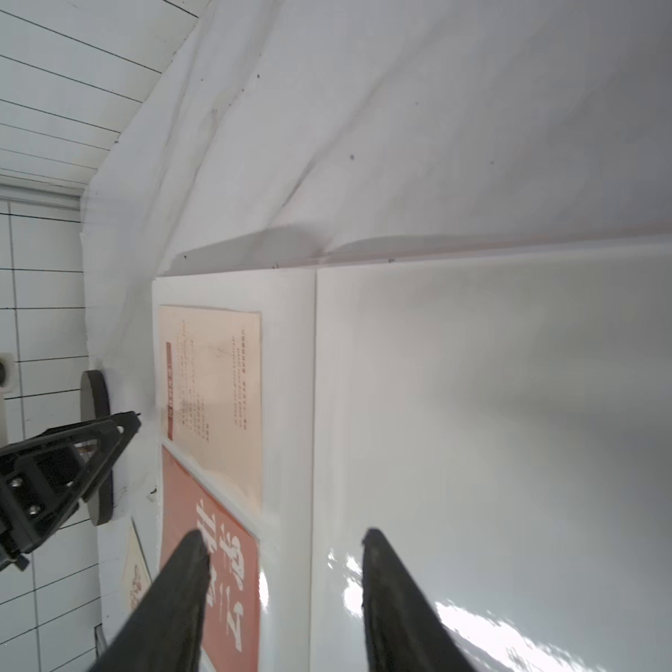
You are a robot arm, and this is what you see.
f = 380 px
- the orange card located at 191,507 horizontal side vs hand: left
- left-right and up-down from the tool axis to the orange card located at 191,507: left by 6.4 cm and down by 12.8 cm
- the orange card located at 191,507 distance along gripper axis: 12.1 cm
